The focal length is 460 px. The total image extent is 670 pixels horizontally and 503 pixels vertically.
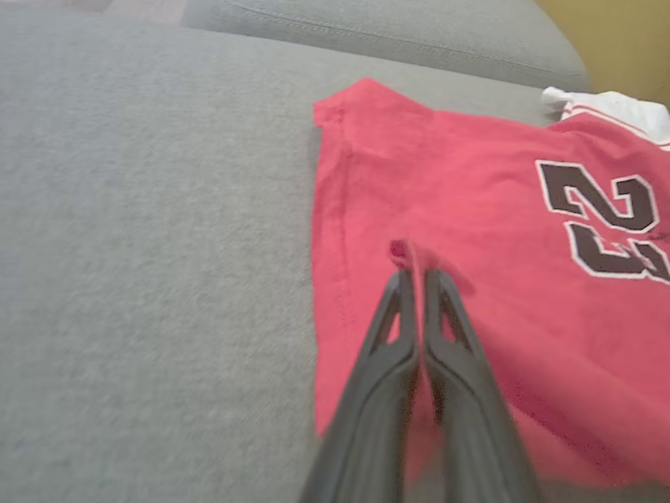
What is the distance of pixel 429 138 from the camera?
0.281m

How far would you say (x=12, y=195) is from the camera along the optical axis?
225 millimetres

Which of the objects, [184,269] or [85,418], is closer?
[85,418]

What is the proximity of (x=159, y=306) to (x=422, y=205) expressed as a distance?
135mm

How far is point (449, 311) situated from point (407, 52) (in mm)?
530

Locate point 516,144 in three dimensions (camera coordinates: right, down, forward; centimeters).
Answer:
(11.9, -7.1, 28.3)

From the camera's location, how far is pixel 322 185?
0.758 ft

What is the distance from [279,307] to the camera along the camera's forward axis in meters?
0.201

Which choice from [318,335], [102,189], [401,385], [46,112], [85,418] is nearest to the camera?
[401,385]

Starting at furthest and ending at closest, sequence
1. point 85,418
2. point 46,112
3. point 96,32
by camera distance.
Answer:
1. point 96,32
2. point 46,112
3. point 85,418

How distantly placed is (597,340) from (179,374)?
7.16 inches

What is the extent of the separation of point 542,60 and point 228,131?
50.1 cm

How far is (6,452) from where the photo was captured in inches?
6.24

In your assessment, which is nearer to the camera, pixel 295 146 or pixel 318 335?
pixel 318 335

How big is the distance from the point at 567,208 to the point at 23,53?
0.352m

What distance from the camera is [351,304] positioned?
0.197 metres

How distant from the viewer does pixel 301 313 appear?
201mm

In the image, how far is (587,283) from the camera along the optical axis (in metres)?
0.219

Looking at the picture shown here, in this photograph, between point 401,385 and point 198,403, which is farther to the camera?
point 198,403

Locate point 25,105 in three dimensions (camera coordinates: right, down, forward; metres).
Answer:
(-0.165, -0.079, 0.271)

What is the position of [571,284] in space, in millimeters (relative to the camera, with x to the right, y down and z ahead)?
(121, 17, 217)

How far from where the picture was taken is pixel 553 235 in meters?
0.235

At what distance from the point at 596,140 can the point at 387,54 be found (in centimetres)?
32.9
